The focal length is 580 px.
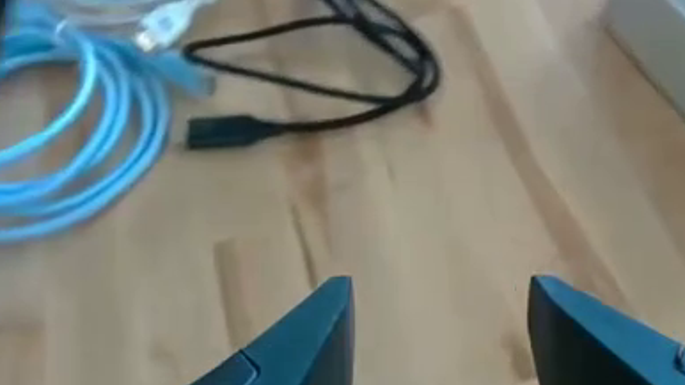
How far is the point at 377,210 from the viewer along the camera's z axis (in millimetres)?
296

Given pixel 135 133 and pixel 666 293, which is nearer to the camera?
pixel 666 293

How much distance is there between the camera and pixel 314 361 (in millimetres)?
72

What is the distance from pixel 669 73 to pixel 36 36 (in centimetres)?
37.1

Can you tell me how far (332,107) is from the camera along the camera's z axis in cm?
33.2

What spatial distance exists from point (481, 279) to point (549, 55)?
14.5 centimetres

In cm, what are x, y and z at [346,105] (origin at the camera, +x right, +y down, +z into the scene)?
(0.4, -4.9, 33.1)

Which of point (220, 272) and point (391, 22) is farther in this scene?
point (391, 22)

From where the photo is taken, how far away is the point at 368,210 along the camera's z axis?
29.7 cm

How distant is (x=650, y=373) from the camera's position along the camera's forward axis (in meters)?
0.064

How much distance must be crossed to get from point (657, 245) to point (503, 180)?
0.268 ft

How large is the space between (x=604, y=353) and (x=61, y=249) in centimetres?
30.0

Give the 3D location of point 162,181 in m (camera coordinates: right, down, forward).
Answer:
(-0.096, -0.005, 0.324)

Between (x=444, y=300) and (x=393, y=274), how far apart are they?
28mm

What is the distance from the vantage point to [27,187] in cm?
31.3

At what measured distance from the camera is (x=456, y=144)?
308mm

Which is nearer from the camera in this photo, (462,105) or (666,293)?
(666,293)

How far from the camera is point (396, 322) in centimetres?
26.7

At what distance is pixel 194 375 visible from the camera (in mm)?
269

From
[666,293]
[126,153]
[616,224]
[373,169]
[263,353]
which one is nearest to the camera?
[263,353]

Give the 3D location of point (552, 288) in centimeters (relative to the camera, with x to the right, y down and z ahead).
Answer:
(3.6, 1.6, 9.4)

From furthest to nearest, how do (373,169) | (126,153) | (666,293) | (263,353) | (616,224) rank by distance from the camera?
(126,153)
(373,169)
(616,224)
(666,293)
(263,353)
